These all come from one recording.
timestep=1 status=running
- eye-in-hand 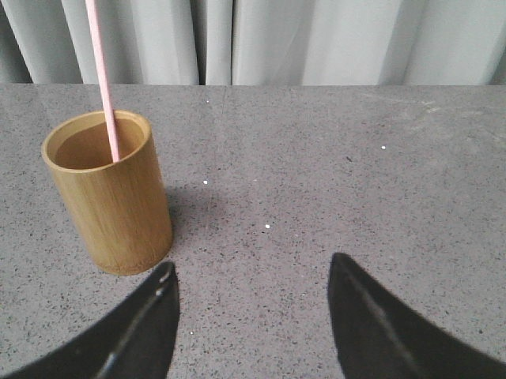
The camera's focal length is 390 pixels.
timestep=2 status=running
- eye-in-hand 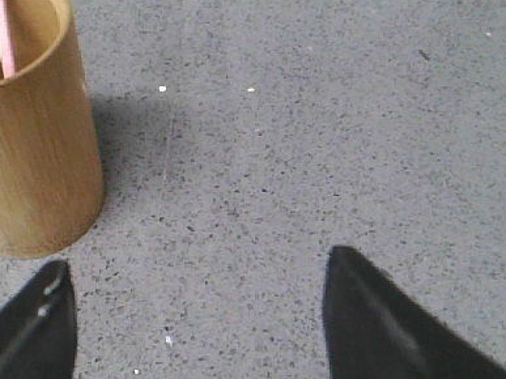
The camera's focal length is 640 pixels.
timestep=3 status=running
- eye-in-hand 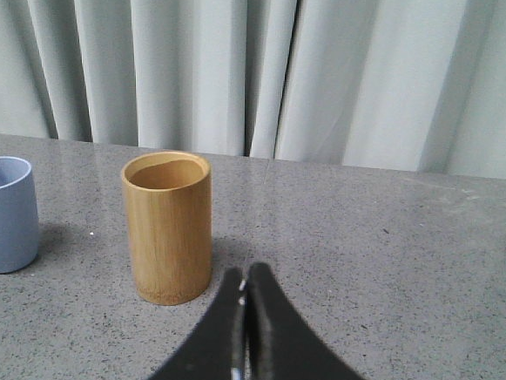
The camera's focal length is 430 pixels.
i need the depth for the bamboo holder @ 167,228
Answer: about 14.5 inches
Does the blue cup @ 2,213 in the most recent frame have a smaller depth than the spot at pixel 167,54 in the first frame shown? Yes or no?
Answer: yes
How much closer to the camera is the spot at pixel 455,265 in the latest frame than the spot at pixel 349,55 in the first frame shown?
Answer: 4.6 inches
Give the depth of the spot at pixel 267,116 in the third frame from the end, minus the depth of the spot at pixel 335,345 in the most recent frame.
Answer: 6.9 inches
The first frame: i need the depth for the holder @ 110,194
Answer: about 11.3 inches
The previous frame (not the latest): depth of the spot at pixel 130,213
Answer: about 14.0 inches
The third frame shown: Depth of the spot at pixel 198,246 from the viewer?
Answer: about 15.6 inches
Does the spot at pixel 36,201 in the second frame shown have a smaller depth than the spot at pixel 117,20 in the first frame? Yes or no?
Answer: yes
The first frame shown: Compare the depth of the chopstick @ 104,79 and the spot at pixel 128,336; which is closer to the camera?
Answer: the spot at pixel 128,336
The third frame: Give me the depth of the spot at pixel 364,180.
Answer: about 26.4 inches
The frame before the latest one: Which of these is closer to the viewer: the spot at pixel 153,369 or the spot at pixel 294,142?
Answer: the spot at pixel 153,369
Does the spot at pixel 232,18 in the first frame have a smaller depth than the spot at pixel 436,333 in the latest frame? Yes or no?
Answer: no
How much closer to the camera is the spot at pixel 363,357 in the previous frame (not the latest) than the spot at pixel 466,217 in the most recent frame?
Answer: 19.3 inches
